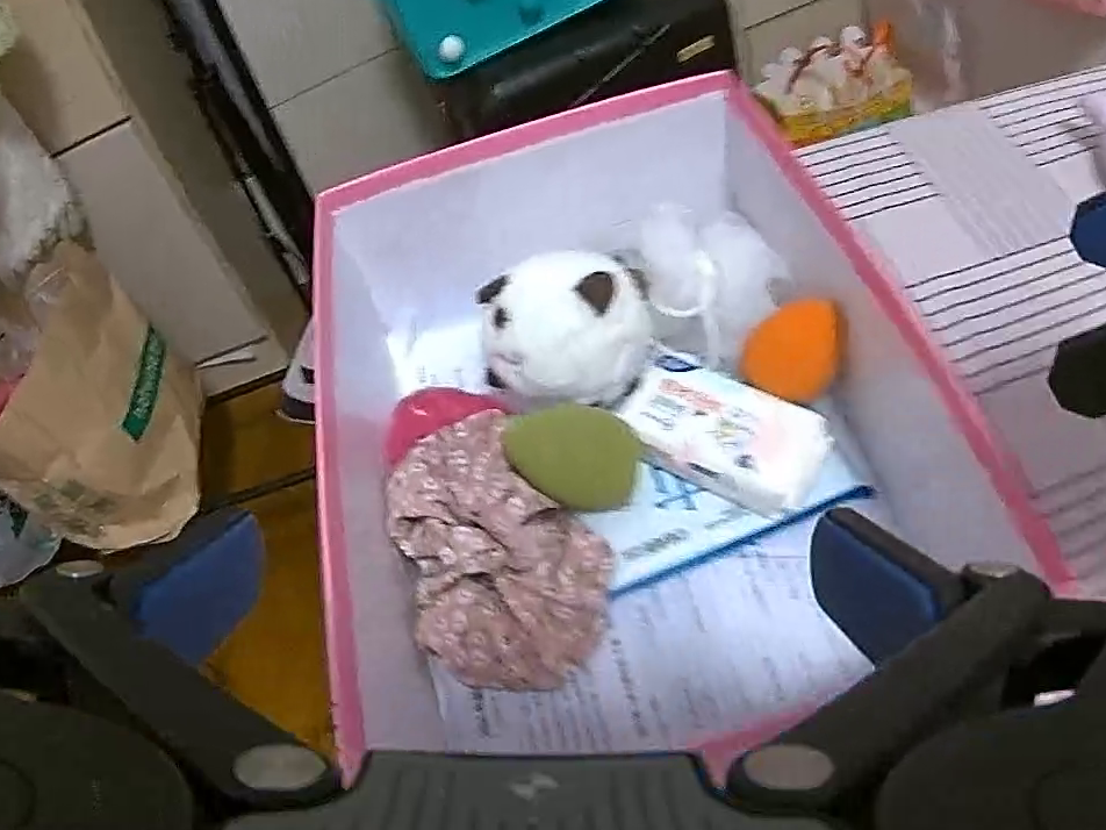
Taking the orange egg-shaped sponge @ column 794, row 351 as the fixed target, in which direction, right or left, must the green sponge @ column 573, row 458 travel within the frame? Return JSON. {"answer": "right"}
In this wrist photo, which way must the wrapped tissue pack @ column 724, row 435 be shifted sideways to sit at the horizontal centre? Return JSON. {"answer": "left"}
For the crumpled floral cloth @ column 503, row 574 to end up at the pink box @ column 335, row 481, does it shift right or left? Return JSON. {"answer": "left"}
